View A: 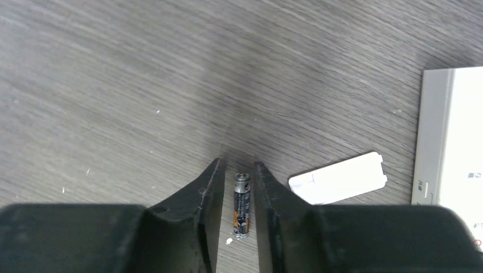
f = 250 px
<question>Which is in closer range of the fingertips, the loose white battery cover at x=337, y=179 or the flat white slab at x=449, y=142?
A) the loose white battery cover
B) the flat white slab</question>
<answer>A</answer>
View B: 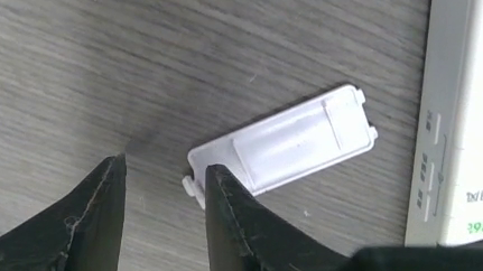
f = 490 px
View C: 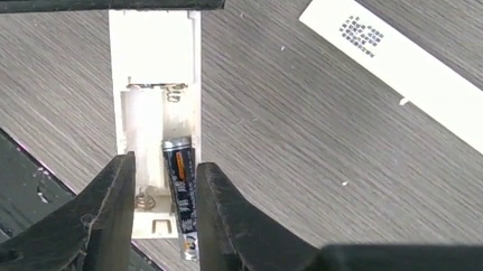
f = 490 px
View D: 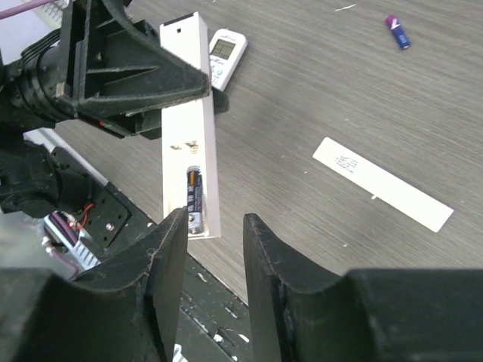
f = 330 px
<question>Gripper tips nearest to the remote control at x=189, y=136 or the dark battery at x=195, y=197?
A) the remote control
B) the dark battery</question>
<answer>B</answer>
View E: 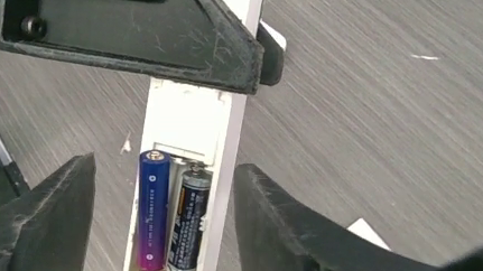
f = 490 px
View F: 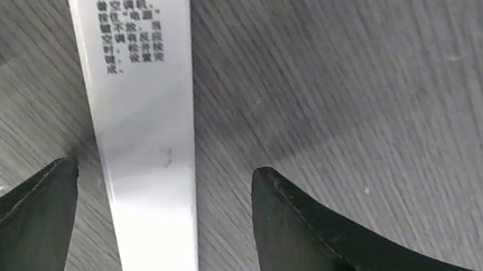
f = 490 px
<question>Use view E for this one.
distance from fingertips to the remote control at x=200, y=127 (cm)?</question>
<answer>2 centimetres.</answer>
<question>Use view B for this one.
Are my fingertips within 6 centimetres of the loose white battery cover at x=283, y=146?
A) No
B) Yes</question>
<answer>B</answer>
